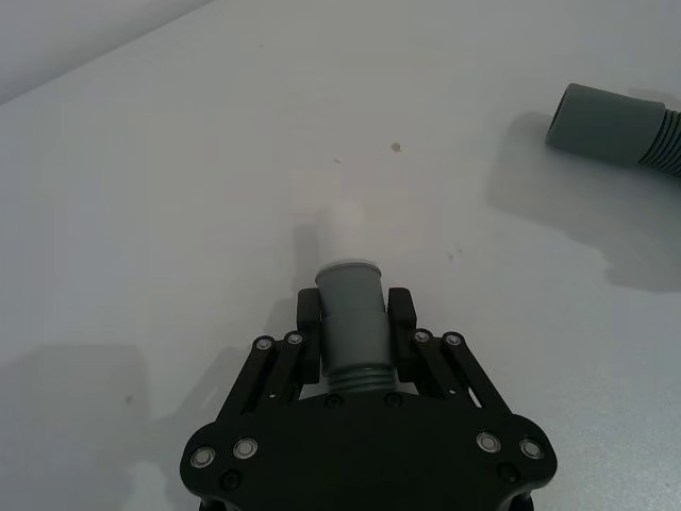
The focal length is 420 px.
What's the distance to the spot at pixel x=478, y=458 from the camera position? Answer in millimeters. Answer in a sentence. Seen from the camera, the spot at pixel x=478, y=458 lies at a depth of 91 mm.
What's the distance to the spot at pixel x=269, y=466 from the camera position? Answer in millimeters. Answer in a sentence. Seen from the camera, the spot at pixel x=269, y=466 lies at a depth of 90 mm.
What's the distance to the spot at pixel x=401, y=478 from the camera position? Answer in millimeters. Answer in a sentence. Seen from the camera, the spot at pixel x=401, y=478 lies at a depth of 87 mm.
What's the distance to the spot at pixel x=359, y=419 from the camera position? Answer in millimeters. Answer in a sentence. Seen from the camera, the spot at pixel x=359, y=419 lies at a depth of 104 mm.
What's the distance to the spot at pixel x=381, y=176 from the camera position? Answer in millimeters. Answer in a sentence. Seen from the camera, the spot at pixel x=381, y=176 lies at a depth of 203 mm.
What's the distance to the spot at pixel x=287, y=26 from the camera position? Answer in millimeters. Answer in a sentence. Seen from the camera, the spot at pixel x=287, y=26 lies at a depth of 267 mm.
Can you measure the spot at pixel x=478, y=458 to the spot at pixel x=383, y=160? Answer in millimeters. Answer in a sentence. Between the spot at pixel x=478, y=458 and the spot at pixel x=383, y=160, the distance is 149 mm.
